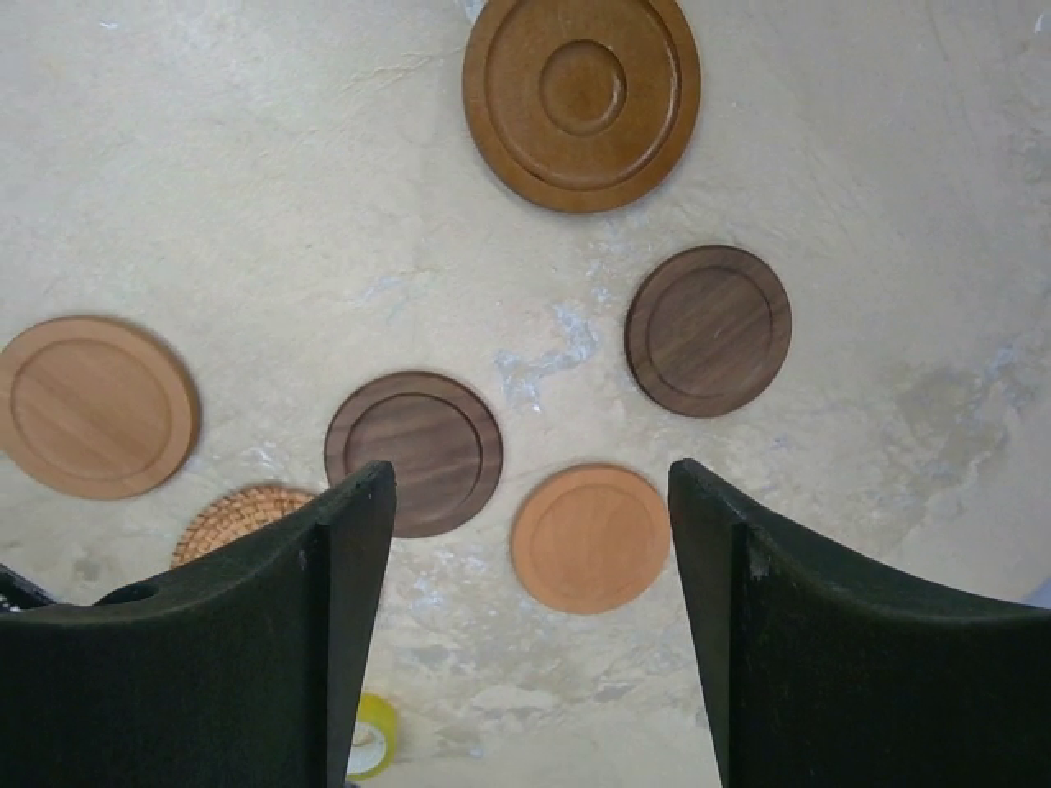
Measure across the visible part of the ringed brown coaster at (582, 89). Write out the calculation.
Real size ≈ 10.8 cm
Edge pixels: (465, 106), (698, 106)
Size in the image = 698 - 465 = 233 px
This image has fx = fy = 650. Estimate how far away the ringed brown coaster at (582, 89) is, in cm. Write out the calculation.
Depth = focal length × real size / size in the image = 650 × 10.8 / 233 = 30.1 cm
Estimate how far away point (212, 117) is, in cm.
28.1
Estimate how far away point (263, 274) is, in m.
0.30
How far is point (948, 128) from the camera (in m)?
0.33
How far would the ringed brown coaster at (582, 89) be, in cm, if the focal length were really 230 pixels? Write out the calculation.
Depth = focal length × real size / size in the image = 230 × 10.8 / 233 = 10.7 cm
